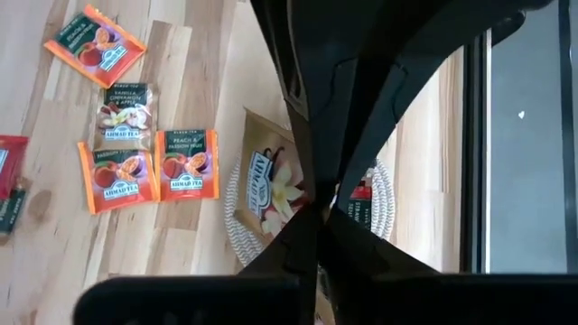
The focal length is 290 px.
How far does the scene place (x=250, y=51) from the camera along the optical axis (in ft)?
1.148

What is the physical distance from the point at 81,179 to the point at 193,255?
13.8 centimetres

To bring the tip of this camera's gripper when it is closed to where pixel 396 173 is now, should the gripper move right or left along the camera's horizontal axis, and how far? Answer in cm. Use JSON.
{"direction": "right", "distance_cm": 11.7}

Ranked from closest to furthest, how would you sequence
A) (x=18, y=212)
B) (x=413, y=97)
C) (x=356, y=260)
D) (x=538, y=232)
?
1. (x=356, y=260)
2. (x=413, y=97)
3. (x=18, y=212)
4. (x=538, y=232)

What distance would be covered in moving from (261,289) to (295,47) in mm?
53

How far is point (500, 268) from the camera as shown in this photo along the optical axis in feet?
4.344

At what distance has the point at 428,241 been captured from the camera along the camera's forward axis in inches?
14.11

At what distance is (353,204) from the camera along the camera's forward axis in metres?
0.288

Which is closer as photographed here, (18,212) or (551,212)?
(18,212)

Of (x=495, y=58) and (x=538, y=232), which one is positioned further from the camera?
(x=495, y=58)

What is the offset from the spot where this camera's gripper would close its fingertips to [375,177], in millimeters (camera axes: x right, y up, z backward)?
(86, 1, -241)

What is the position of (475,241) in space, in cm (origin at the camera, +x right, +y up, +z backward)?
(21.8, -9.5, -35.0)

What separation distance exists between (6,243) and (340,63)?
36.5cm

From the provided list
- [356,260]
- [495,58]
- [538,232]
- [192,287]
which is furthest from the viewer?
[495,58]

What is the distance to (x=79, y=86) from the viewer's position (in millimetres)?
308

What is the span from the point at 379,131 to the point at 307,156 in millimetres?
23

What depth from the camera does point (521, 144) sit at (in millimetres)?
1449

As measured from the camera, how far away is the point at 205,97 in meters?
0.332

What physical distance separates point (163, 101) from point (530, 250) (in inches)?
67.20

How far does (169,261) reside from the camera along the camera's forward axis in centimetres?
30.1

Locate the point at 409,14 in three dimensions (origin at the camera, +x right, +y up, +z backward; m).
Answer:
(0.027, 0.034, -0.067)

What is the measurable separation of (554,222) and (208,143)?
1780 millimetres

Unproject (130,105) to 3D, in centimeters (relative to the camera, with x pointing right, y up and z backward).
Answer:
(-17.6, 6.1, -31.1)

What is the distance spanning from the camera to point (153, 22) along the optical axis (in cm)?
33.3

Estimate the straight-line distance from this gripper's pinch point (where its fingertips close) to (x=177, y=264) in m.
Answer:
0.249

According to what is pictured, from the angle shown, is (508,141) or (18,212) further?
(508,141)

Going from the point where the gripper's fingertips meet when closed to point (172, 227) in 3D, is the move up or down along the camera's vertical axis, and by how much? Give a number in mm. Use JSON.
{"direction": "down", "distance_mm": 50}
